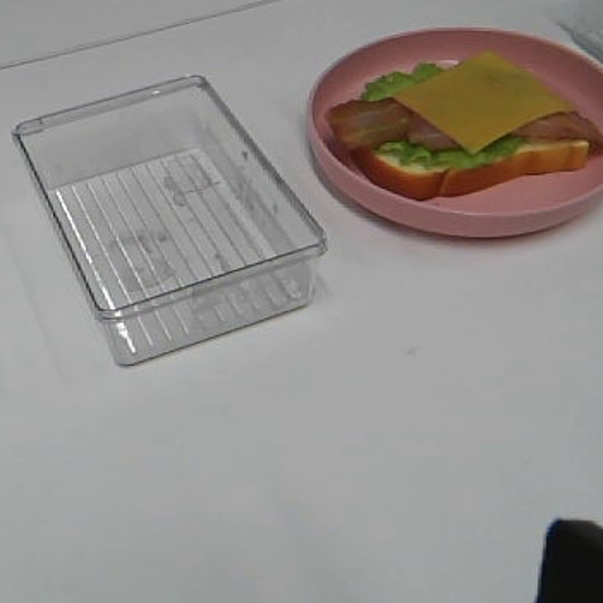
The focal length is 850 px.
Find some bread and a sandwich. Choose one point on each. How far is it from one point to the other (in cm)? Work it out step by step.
Bread: at (411, 179), depth ≈ 53.4 cm
Sandwich: at (433, 131), depth ≈ 54.3 cm
Difference across the image ≈ 3.6 cm
Depth difference = 54.3 - 53.4 = 0.9 cm
Distance = sqrt(difference across the image^2 + depth difference^2) = sqrt(3.6^2 + 0.9^2) = 3.7 cm
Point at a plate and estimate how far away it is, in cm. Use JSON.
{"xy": [533, 203], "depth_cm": 53.7}
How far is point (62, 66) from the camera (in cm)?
68.4
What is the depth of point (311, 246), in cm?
45.7
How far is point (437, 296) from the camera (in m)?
0.495
